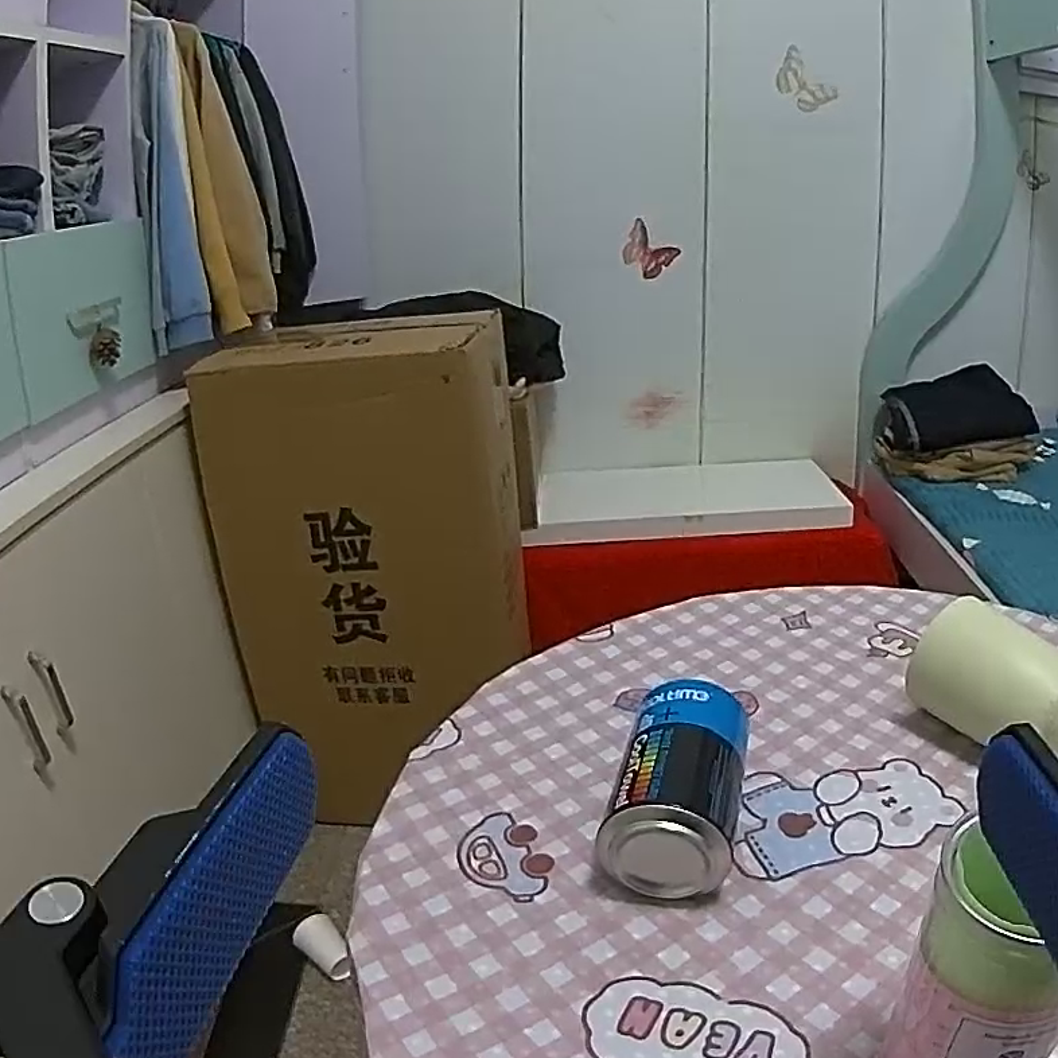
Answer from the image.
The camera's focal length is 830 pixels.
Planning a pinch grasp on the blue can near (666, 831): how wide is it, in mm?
Somewhere near 60 mm.
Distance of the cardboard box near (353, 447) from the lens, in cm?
The depth is 112.1 cm.
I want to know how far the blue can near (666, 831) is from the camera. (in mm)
I'd say 360 mm.
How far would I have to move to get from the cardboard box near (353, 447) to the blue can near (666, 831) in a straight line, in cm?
Roughly 89.5 cm.
